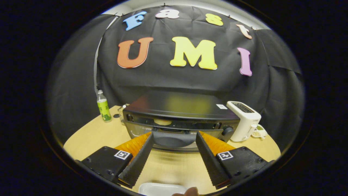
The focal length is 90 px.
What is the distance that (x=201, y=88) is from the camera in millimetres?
588

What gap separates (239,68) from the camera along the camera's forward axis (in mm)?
539

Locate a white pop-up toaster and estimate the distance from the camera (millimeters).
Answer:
[244,120], 264 millimeters

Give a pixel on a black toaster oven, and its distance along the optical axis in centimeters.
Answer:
[179,107], 24.2 centimeters

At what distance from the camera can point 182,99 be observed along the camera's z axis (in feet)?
1.00

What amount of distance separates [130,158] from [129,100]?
0.64 metres

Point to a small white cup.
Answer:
(258, 133)

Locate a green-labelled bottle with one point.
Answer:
[103,107]

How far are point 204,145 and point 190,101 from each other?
8.07 inches

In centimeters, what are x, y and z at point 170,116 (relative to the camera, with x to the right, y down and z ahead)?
(-1.3, 4.0, 20.1)

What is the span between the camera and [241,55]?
0.50 meters

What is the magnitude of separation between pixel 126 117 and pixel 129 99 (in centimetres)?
46.3

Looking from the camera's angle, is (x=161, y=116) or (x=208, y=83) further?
(x=208, y=83)

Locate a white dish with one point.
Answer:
[161,189]

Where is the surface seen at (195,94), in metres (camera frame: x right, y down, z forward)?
(0.085, -0.034, 0.376)

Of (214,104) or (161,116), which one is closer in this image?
(161,116)

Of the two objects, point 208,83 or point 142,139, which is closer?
point 142,139

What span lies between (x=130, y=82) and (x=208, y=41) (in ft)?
2.35

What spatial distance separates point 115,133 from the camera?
0.33 metres

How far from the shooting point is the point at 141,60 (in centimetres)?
54.2

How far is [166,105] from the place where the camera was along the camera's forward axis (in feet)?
0.83

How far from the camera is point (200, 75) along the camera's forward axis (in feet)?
1.88
